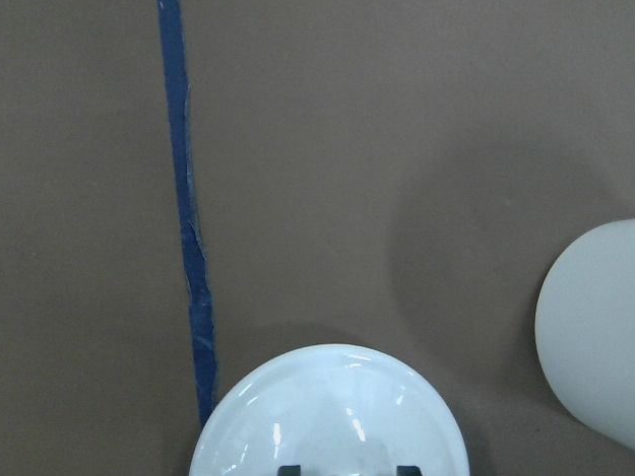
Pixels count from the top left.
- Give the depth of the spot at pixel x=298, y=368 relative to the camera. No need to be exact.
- 7 inches
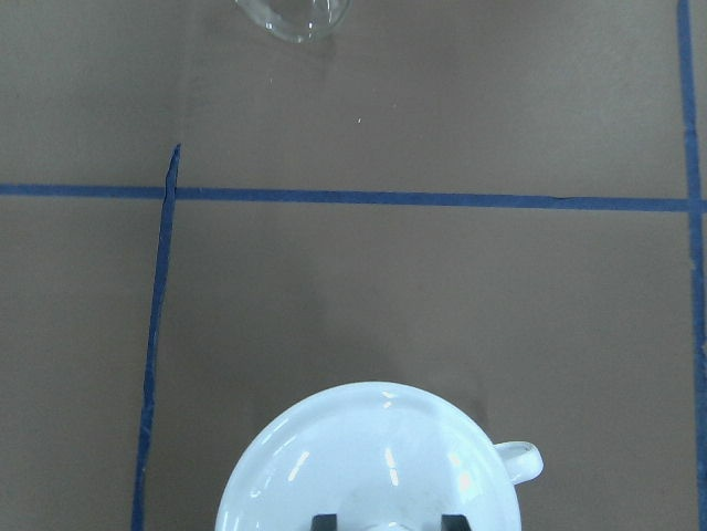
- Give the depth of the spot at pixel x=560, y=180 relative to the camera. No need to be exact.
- 15 inches
